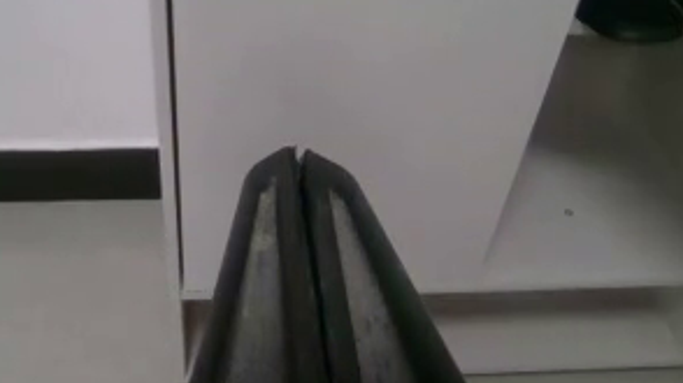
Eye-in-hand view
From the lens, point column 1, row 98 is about 78 centimetres away.
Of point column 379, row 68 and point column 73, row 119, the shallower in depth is point column 379, row 68.
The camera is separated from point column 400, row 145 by 55 centimetres.
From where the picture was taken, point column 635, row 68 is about 89 centimetres away.
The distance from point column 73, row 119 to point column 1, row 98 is 8 centimetres.
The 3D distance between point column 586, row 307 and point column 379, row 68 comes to 46 centimetres.
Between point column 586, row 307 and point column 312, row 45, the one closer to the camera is point column 312, row 45.
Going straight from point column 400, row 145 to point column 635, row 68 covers 45 centimetres.
